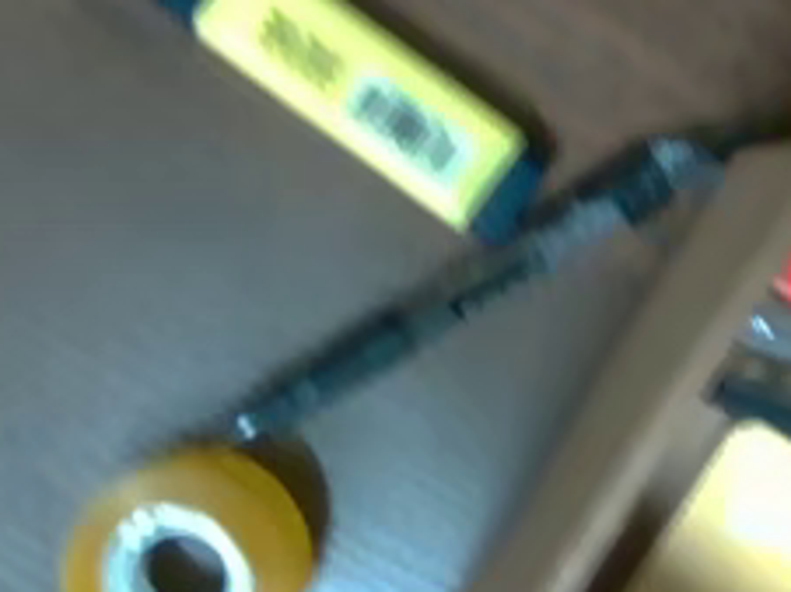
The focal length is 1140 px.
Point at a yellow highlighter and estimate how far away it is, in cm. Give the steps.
Pixel: (355, 82)
Edge pixels: (280, 103), (351, 7)
Size in the image = √((351 − 280)² + (103 − 7)²) = 119 px
Real size ≈ 2.6 cm
Distance from the camera = focal length × real size / size in the image = 1140 × 2.6 / 119 = 24.9 cm
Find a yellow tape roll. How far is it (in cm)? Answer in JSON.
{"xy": [190, 541], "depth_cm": 27.0}
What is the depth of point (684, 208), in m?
0.256
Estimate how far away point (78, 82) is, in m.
0.271
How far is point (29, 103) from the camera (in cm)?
27.3
